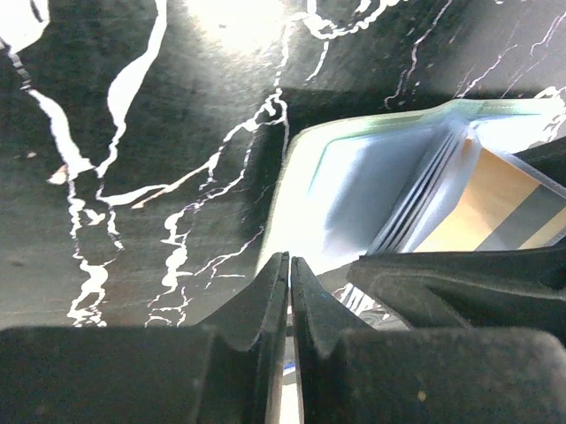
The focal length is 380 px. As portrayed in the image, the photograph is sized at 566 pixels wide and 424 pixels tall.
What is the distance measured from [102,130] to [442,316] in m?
0.13

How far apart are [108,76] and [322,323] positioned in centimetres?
8.3

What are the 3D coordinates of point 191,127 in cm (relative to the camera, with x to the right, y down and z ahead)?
(-2.9, -2.7, 12.3)

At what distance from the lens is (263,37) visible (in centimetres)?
11.0

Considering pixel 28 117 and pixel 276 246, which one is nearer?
pixel 28 117

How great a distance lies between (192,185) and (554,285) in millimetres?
118

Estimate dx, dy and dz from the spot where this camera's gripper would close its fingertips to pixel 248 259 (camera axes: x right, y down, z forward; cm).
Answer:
(-1.9, 0.5, 4.7)

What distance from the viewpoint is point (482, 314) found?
0.13 meters

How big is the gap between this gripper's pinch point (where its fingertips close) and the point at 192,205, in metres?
0.04

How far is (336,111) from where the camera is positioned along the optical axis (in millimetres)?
142

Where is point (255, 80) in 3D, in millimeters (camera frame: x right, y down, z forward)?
(-9, -41, 119)

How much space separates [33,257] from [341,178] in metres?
0.12

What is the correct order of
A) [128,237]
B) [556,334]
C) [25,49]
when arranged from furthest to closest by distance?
[128,237] > [556,334] > [25,49]

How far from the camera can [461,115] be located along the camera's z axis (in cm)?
16.5

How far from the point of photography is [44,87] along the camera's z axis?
0.10 metres

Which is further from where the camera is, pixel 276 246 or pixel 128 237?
pixel 276 246

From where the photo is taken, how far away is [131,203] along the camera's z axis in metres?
0.14

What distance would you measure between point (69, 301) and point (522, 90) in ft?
0.75

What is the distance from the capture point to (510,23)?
14.2 centimetres

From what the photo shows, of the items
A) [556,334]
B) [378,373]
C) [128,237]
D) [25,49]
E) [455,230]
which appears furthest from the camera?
[455,230]

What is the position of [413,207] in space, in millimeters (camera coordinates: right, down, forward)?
(62, -2, 180)

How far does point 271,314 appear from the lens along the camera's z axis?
87 millimetres

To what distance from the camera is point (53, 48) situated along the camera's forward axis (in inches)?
3.61

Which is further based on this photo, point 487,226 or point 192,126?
point 487,226

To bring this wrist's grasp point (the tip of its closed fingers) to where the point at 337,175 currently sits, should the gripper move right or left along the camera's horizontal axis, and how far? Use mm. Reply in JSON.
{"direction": "right", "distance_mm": 21}

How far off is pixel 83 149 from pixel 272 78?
6.1 centimetres

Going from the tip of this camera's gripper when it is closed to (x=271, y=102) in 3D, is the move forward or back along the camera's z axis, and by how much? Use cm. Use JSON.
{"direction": "back", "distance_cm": 2.2}
